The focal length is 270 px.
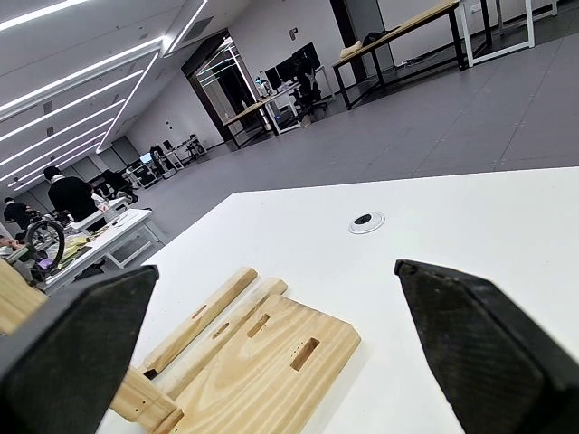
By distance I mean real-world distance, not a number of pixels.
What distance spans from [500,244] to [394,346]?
0.158 meters

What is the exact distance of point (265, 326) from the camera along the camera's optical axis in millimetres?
321

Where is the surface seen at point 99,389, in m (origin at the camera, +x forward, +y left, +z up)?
(0.067, 0.045, -0.036)

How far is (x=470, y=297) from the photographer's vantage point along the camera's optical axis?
6.3 cm

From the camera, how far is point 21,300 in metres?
0.218

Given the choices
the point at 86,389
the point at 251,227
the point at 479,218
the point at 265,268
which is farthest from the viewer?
the point at 251,227

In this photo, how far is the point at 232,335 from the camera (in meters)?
0.355

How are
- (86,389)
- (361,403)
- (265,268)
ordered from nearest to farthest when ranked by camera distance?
(86,389), (361,403), (265,268)

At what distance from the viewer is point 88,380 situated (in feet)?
0.209

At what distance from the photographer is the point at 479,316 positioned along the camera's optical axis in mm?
60

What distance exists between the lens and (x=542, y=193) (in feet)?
0.998

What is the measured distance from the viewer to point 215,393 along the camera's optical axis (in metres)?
0.277

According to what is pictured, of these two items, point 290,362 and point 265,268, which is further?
point 265,268

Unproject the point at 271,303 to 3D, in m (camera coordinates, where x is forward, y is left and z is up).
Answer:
(0.353, 0.016, -0.080)

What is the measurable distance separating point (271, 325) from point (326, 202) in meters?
0.313

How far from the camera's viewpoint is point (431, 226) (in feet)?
1.167

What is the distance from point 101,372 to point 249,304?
0.333 m

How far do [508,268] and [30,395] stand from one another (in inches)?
13.13

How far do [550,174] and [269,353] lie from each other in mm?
380

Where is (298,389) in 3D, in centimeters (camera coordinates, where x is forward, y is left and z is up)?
(23.8, -1.3, -12.7)

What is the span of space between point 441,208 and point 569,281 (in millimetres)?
169
